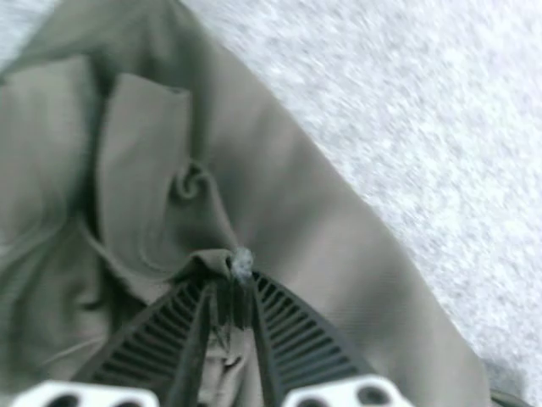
What's the camera's distance to pixel (298, 333)? Measure in m. Number only.
0.10

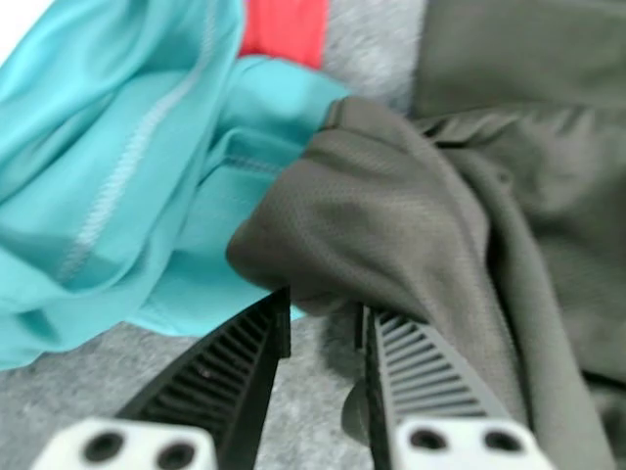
What's the camera's distance to the red shirt at (285, 23)? Measure in m. Number only.
0.15

